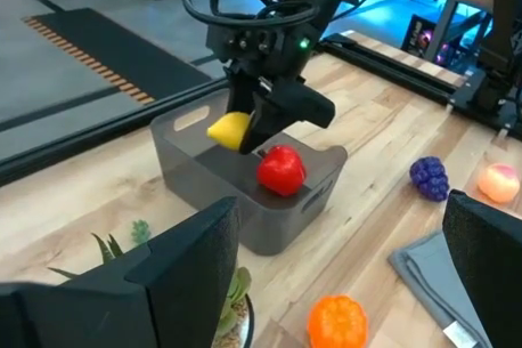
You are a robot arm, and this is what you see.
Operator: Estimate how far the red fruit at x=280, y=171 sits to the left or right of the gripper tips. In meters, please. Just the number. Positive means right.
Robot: -0.040
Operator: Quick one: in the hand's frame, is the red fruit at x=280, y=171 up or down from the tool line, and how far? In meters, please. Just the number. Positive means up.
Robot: -0.119
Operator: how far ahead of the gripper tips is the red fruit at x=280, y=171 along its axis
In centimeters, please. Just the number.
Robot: 29.8
